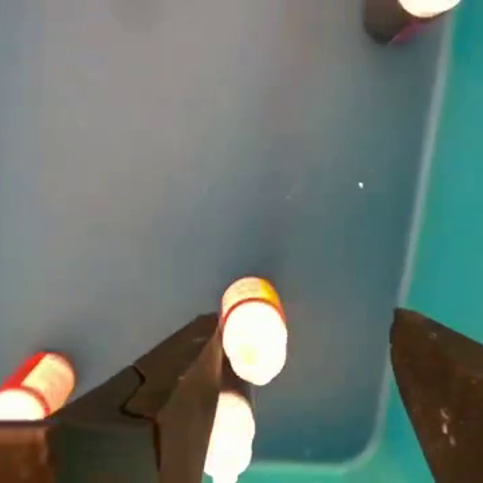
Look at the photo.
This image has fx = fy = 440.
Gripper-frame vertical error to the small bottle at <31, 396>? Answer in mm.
Down 29 millimetres
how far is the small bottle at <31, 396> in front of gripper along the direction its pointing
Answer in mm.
Around 7 millimetres
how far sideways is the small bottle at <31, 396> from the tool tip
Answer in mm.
Left 78 millimetres
